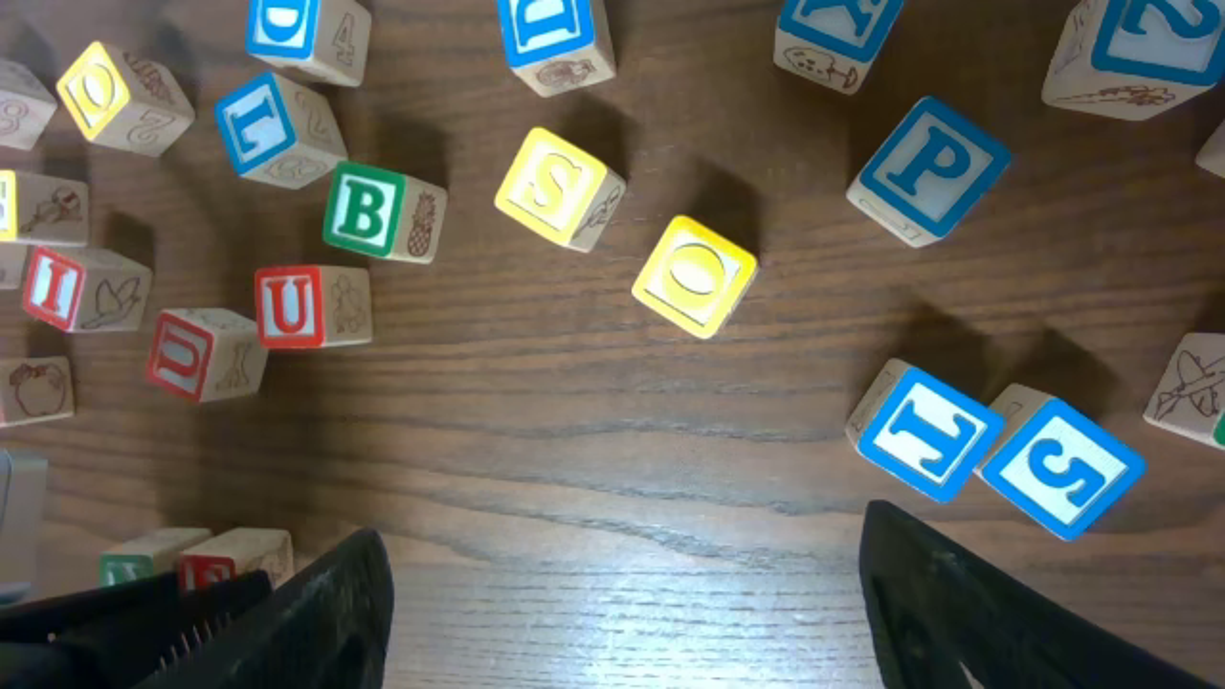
1. How far does the camera sit from the red-lettered wooden cube seen at (205, 356), in centimetres?
approximately 24.2 centimetres
2. Planning a pinch grasp on the yellow cube seen at (699, 270): how wide is it, in centimetres?
approximately 3.1 centimetres
